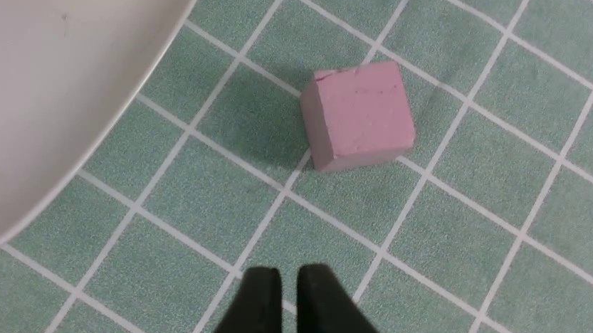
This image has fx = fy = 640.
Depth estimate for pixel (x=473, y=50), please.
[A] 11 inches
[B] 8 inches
A
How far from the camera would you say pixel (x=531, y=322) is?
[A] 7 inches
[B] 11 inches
B
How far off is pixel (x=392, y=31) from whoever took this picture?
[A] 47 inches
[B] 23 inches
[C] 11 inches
C
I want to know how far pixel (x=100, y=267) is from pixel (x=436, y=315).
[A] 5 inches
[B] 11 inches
A
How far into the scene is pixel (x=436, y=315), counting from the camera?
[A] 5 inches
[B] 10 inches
B
